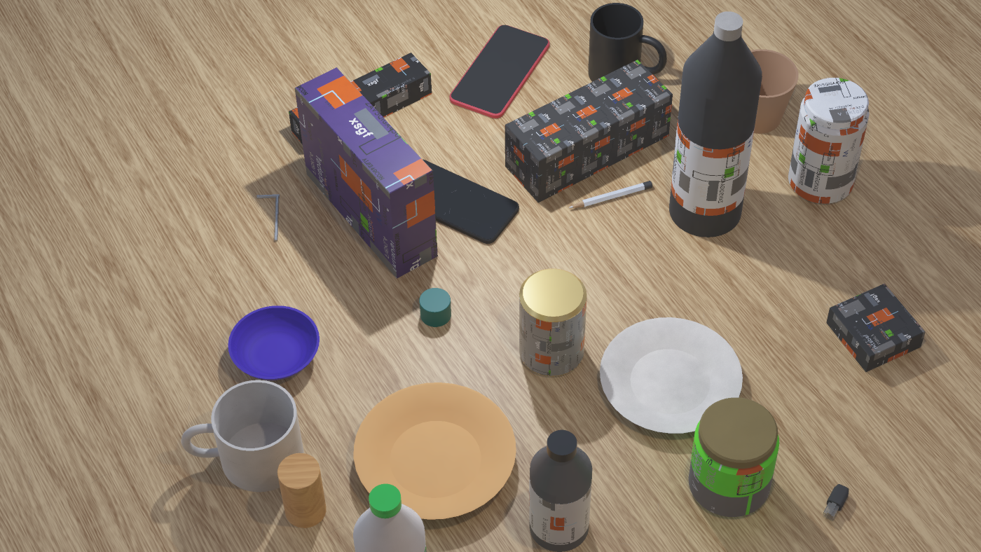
* **point (764,129) z-depth:** 2.21m
* **camera range to the plate at (436,448):** 1.93m
* **straight-line distance the box at (875,327) to the cylinder at (302,490):** 0.67m
* **closer to viewer point (811,167) vs the cylinder at (302,490):** the cylinder at (302,490)
* **point (607,60) camera range:** 2.23m
